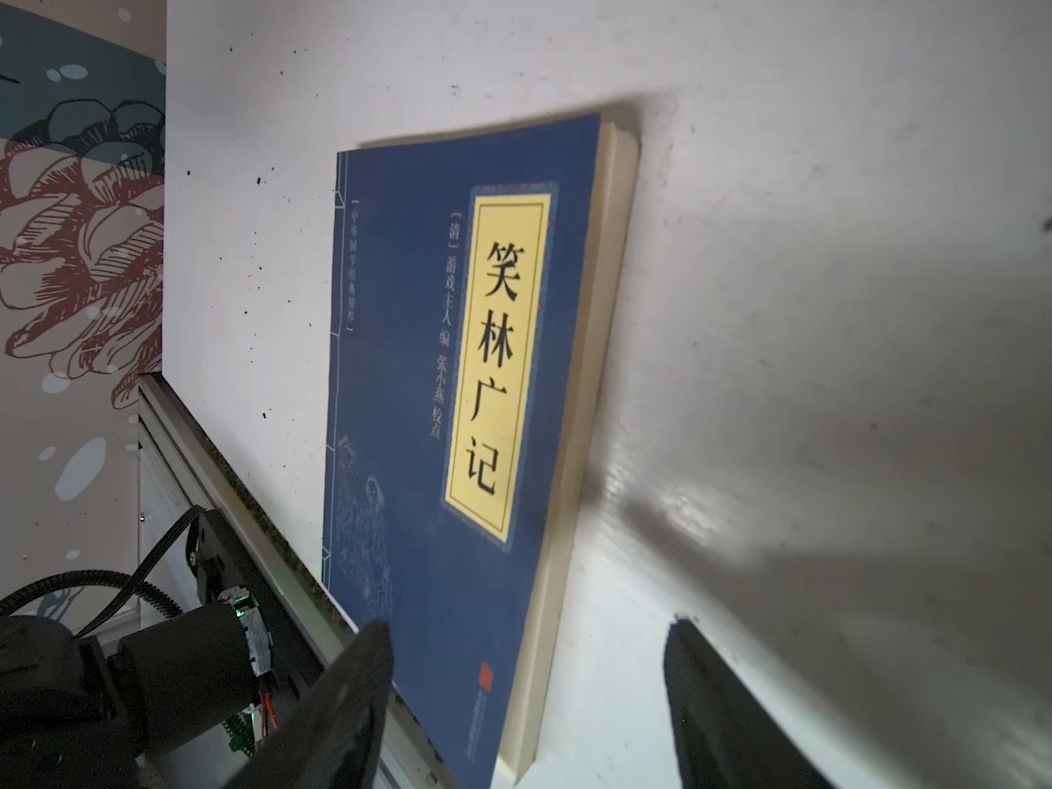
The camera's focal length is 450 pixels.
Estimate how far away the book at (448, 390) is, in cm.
14.8
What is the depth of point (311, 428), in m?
0.232
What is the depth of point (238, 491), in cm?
32.4
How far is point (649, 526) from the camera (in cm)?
11.9
